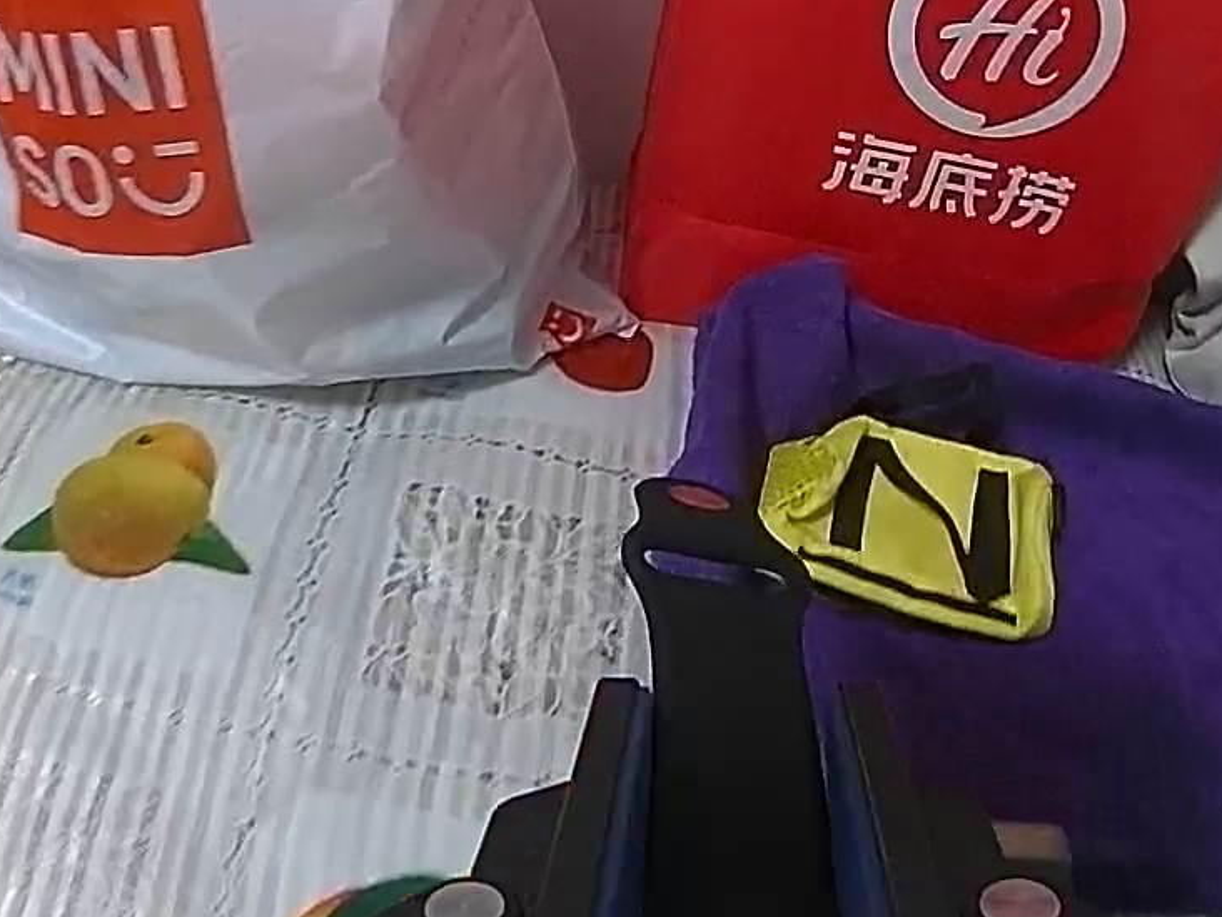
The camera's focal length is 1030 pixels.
In this picture, the yellow pouch at (913,523) is positioned, with respect to the purple towel at (1191,710), to the left.
The way the yellow pouch at (913,523) must go, vertically in the frame, to land at the purple towel at (1191,710) is down.
